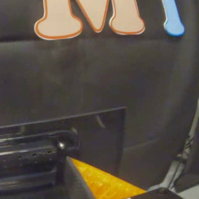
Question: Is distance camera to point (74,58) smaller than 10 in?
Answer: No

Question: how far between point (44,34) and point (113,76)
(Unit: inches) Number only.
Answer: 8.1

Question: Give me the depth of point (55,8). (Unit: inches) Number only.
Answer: 13.3

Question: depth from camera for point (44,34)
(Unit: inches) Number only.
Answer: 13.5

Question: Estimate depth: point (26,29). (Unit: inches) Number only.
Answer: 12.8

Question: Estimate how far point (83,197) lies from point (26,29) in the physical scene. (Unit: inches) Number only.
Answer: 13.8

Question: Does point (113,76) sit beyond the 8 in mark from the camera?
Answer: Yes

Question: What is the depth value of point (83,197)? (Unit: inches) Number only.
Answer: 3.9

